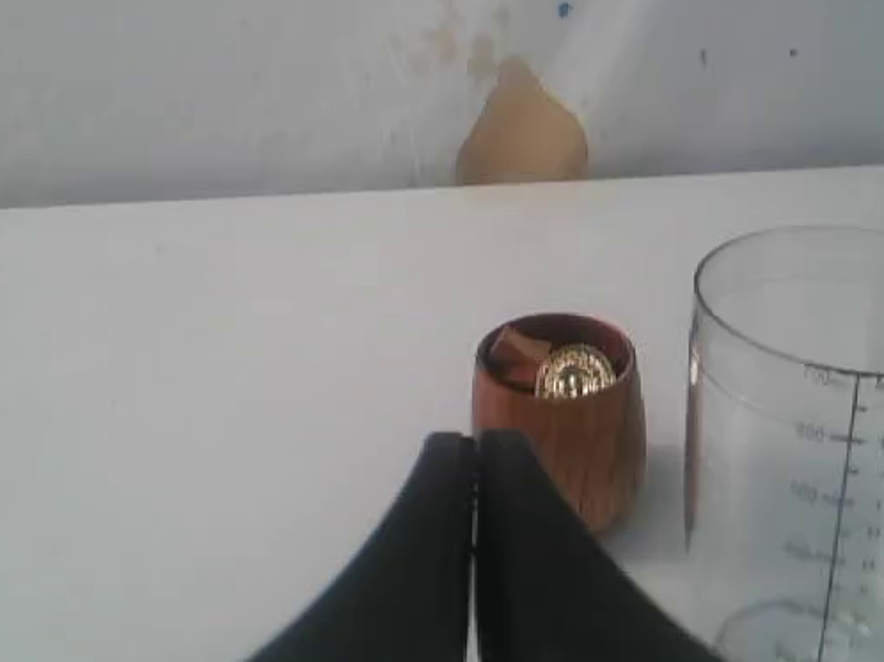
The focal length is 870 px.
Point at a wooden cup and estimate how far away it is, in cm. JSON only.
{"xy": [556, 421], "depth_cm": 34.0}
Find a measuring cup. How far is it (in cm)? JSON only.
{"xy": [849, 448], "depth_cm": 23.5}
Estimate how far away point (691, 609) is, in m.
0.330
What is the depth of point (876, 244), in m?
0.285
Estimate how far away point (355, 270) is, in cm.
61.5
